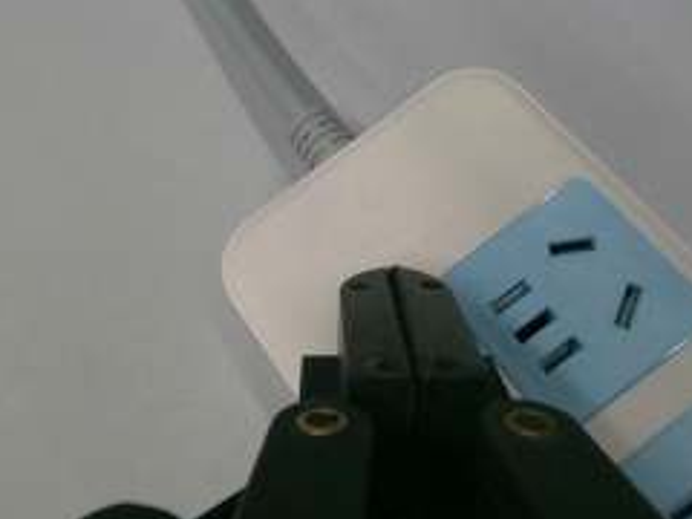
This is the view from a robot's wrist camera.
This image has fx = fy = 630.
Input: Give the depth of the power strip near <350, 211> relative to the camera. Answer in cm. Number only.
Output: 12.1
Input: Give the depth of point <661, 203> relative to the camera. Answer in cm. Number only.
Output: 14.2
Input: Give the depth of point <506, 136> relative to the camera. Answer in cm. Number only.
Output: 12.1
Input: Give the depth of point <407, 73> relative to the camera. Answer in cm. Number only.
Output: 16.1
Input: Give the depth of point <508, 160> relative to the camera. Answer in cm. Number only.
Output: 11.9
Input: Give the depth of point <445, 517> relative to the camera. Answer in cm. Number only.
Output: 7.7
